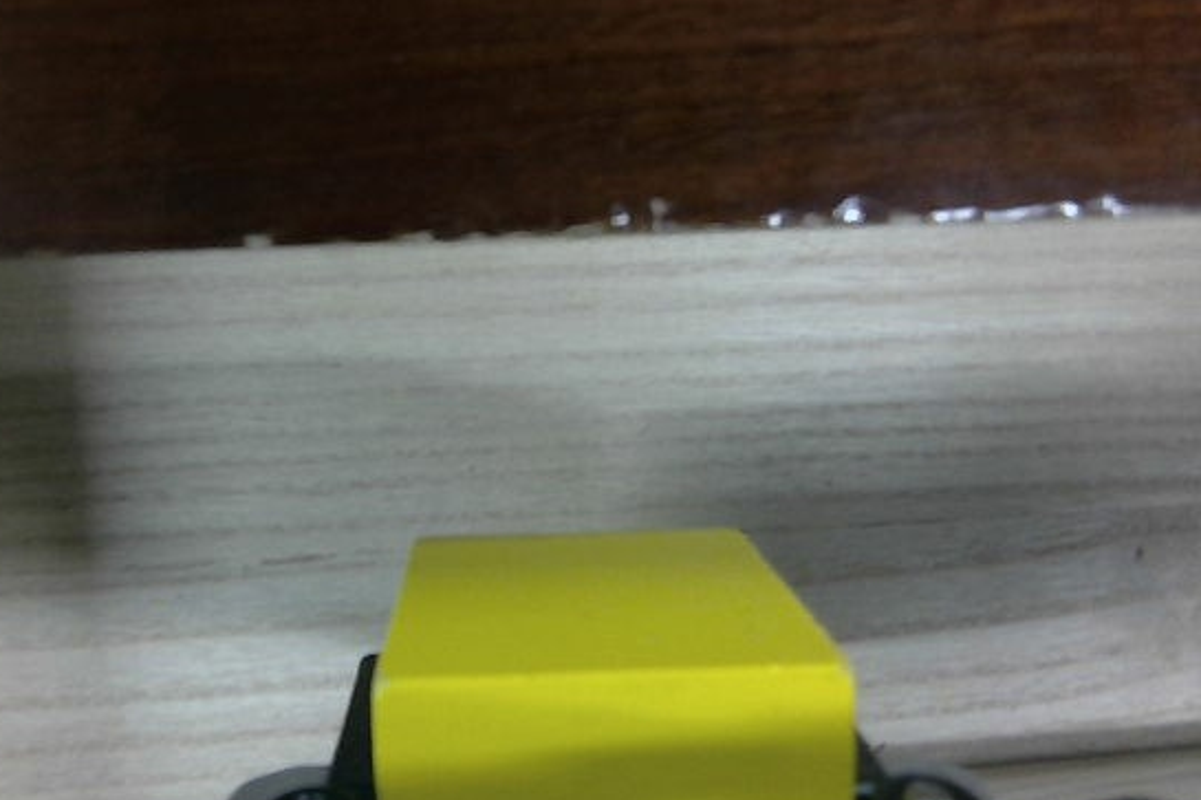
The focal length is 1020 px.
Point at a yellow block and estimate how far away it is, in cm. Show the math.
Position in the image: (600, 697)
Edges: (373, 697), (851, 697)
Size in the image = 851 - 373 = 478 px
Actual size ≈ 5.0 cm
Depth = focal length × actual size / size in the image = 1020 × 5.0 / 478 = 10.7 cm
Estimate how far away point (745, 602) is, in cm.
12.3
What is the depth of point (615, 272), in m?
0.205
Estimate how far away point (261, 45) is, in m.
0.115
